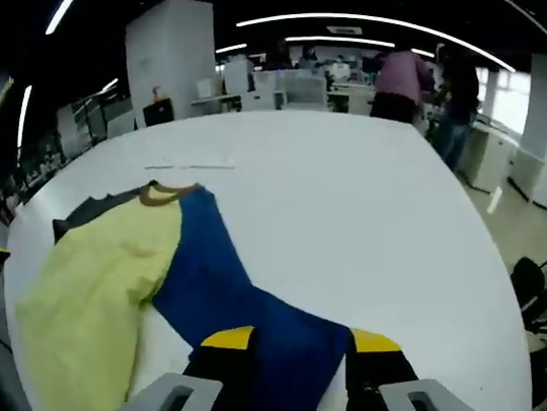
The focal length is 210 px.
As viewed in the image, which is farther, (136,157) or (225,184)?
(136,157)

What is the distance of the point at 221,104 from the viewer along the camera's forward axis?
2.96 metres

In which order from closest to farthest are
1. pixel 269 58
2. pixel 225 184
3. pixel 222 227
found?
pixel 222 227, pixel 225 184, pixel 269 58

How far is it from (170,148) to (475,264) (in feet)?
2.48

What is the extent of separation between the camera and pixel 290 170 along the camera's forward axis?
38.1 centimetres

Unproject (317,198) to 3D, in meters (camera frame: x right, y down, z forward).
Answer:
(0.063, -0.010, 0.304)

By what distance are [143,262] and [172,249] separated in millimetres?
43

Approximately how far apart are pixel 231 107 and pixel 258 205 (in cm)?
296.3

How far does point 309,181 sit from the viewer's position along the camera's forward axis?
0.35 meters

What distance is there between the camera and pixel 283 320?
155 millimetres

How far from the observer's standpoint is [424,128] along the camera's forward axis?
1694mm

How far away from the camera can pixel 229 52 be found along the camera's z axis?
4.29 m

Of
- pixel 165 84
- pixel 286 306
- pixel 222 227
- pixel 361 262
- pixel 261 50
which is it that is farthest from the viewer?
pixel 261 50

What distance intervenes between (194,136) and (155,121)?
2.22m

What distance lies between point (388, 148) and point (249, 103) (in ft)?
6.66

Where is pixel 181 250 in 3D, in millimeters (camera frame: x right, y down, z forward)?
(-105, 48, 226)

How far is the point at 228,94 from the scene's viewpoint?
2.21m

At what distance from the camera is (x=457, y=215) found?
0.812ft

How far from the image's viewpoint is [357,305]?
16.2 centimetres

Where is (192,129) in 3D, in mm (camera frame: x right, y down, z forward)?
(-320, -304, 773)

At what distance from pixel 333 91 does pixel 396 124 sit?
1421mm

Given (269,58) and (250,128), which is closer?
(250,128)

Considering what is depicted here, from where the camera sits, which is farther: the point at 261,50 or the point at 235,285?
the point at 261,50
